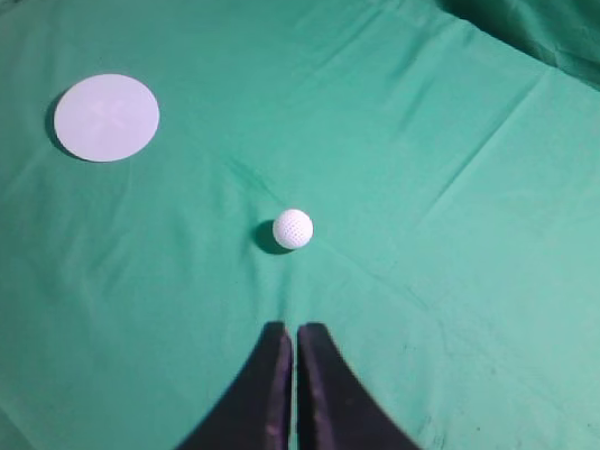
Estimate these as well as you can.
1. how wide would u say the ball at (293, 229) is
roughly 1.6 inches
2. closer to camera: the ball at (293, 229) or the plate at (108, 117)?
the ball
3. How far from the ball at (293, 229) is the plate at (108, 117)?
roughly 11.1 inches
